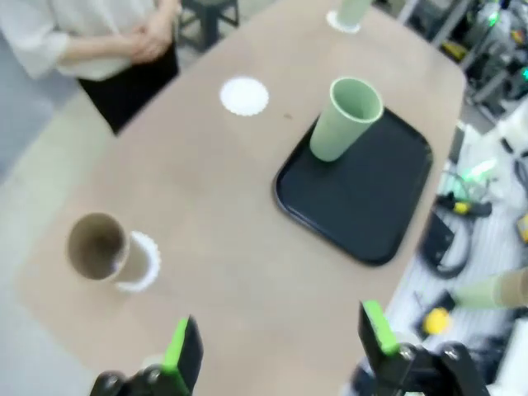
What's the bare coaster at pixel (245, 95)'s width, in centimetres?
Just about 10.3 cm.
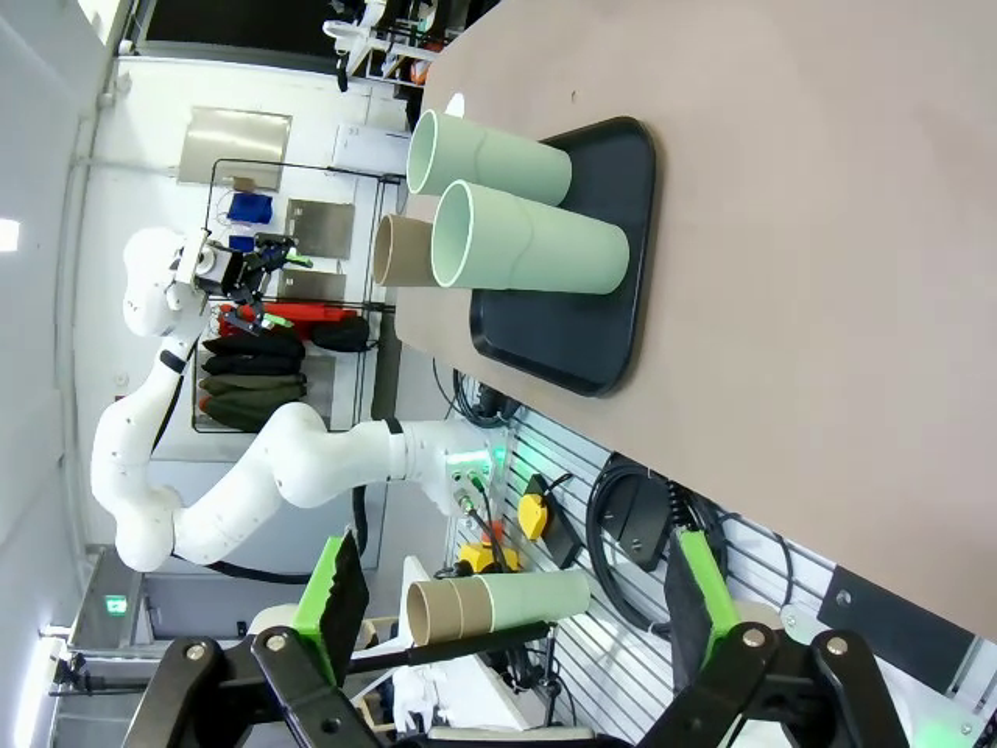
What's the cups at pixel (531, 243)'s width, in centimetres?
Just about 7.6 cm.
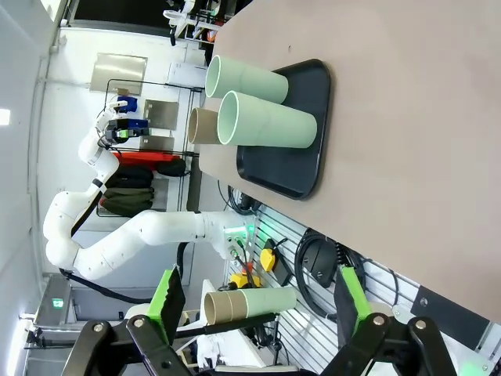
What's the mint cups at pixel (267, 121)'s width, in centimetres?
Just about 7.6 cm.
